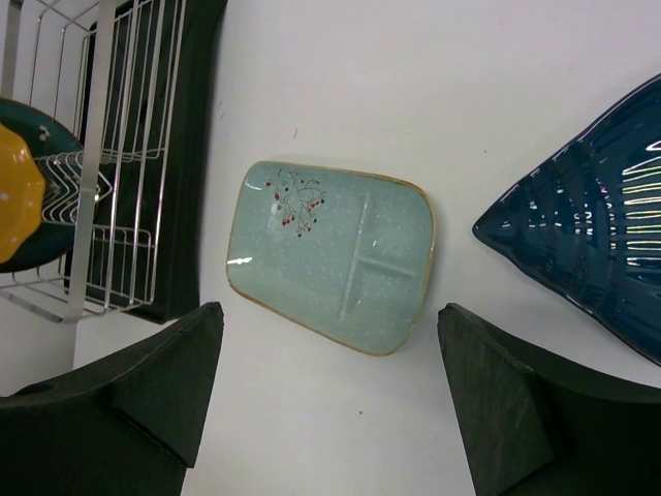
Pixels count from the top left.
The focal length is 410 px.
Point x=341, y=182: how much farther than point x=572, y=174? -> 113 mm
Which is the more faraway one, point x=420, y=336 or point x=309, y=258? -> point x=309, y=258
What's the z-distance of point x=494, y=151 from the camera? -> 284 mm
